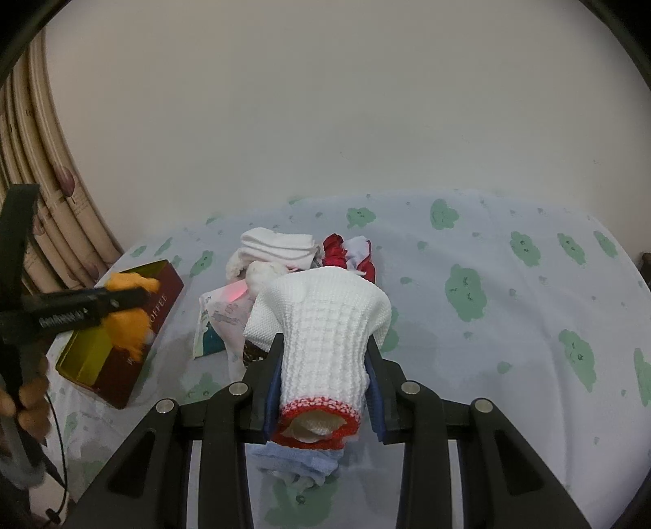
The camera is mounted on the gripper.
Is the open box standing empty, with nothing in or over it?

No, an orange-yellow cloth is being held over it.

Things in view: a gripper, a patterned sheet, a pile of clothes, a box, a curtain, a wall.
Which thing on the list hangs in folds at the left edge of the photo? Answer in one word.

Curtain

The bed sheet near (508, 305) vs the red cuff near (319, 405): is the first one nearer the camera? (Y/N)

N.

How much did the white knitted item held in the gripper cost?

Can't tell from the photo

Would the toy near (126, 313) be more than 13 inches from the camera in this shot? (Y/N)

N.

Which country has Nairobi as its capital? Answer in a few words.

Kenya

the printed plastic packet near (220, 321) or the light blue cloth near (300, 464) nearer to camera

light blue cloth

